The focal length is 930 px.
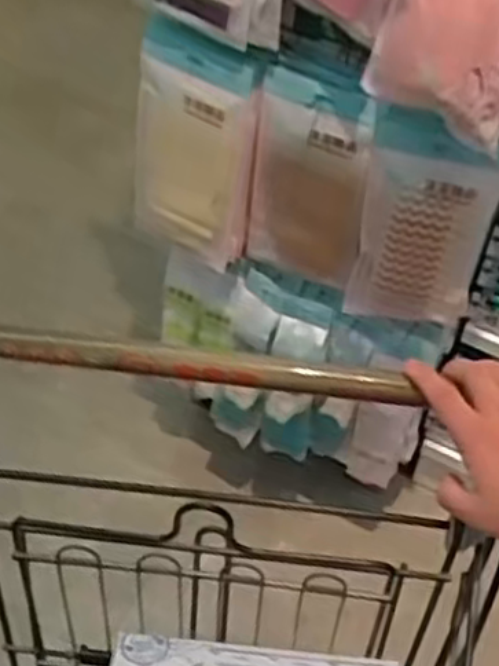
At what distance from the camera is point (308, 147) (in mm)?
1171

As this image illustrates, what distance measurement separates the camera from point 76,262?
1.924 m

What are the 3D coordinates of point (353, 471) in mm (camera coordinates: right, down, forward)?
(166, 220, 1466)

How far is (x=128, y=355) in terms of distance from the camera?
698mm

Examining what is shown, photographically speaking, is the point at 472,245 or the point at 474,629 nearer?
the point at 474,629

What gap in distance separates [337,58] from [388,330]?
355 mm

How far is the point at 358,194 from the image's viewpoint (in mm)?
1190

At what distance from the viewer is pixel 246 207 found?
1.258 metres

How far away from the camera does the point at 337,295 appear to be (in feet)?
4.364

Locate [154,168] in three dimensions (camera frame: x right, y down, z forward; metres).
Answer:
(-0.131, -0.220, 1.363)

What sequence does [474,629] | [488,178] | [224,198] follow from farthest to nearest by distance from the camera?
[224,198] → [488,178] → [474,629]

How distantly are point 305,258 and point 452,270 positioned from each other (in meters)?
0.209

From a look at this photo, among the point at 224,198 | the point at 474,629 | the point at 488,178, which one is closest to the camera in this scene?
the point at 474,629

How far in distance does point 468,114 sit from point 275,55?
0.979 ft

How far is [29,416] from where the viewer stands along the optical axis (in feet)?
5.345

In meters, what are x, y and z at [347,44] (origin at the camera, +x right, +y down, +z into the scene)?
(0.111, -0.318, 1.135)

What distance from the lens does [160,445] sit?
168.1 cm

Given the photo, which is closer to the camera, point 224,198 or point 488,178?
point 488,178

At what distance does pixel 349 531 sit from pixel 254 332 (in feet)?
1.453

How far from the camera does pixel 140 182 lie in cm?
143.0

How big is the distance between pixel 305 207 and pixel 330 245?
65mm

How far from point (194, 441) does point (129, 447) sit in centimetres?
11.7
